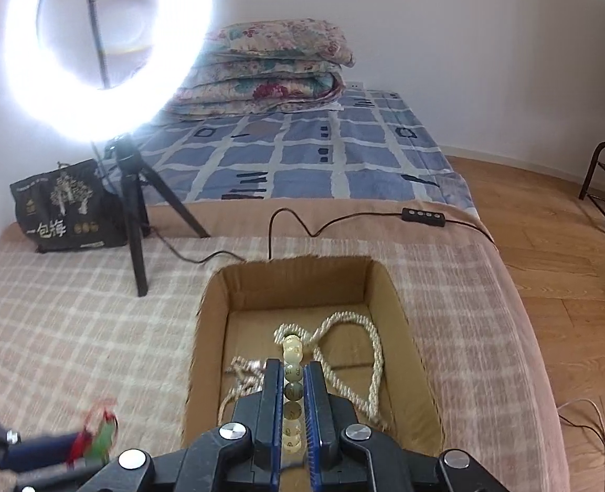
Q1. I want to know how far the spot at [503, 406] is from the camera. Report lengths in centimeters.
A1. Around 23.6 cm

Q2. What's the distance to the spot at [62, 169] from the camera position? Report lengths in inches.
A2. Around 15.4 in

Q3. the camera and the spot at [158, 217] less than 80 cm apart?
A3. Yes

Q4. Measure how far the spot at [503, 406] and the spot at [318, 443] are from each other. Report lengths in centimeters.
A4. Around 26.7 cm

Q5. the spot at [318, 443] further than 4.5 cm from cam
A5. Yes

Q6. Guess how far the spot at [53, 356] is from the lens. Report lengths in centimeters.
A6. Around 29.8 cm

